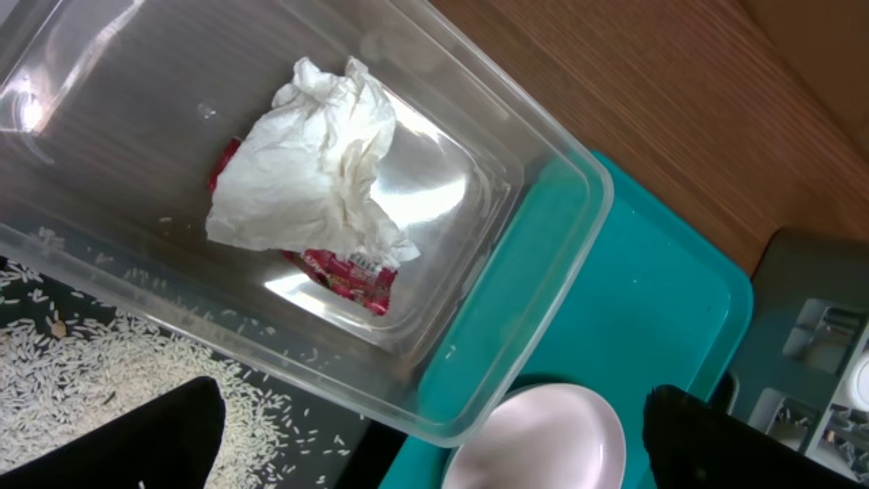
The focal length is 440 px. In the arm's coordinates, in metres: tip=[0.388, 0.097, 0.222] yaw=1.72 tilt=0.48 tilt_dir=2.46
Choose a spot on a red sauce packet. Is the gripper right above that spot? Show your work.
Red sauce packet: at (360, 280)
Spot straight below the gripper: (327, 261)
Error right in the image ≈ 0.020 m
Error up in the image ≈ -0.013 m
Image right, in the arm's axes = (cos(yaw), sin(yaw)) = (cos(1.72), sin(1.72)) = (-0.149, 0.989)
Image up, in the arm's axes = (-sin(yaw), cos(yaw)) = (-0.989, -0.149)
Move = error right × image right + error up × image up = 0.020 × (-0.149, 0.989) + (-0.013) × (-0.989, -0.149) = (0.010, 0.022) m
New position = tip + move = (0.388, 0.097) + (0.010, 0.022) = (0.398, 0.119) m
Length of the move = √(0.010² + 0.022²) = 0.024 m
Lined up (within 0.02 m)? 0.024 ≥ 0.02, so no
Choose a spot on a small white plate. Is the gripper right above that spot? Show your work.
Small white plate: at (547, 443)
Spot straight below the gripper: (327, 261)
Error right in the image ≈ 0.196 m
Error up in the image ≈ -0.186 m
Image right, in the arm's axes = (cos(yaw), sin(yaw)) = (cos(1.72), sin(1.72)) = (-0.149, 0.989)
Image up, in the arm's axes = (-sin(yaw), cos(yaw)) = (-0.989, -0.149)
Move = error right × image right + error up × image up = 0.196 × (-0.149, 0.989) + (-0.186) × (-0.989, -0.149) = (0.155, 0.222) m
New position = tip + move = (0.388, 0.097) + (0.155, 0.222) = (0.543, 0.319) m
Length of the move = √(0.155² + 0.222²) = 0.271 m
Lined up (within 0.02 m)? 0.271 ≥ 0.02, so no
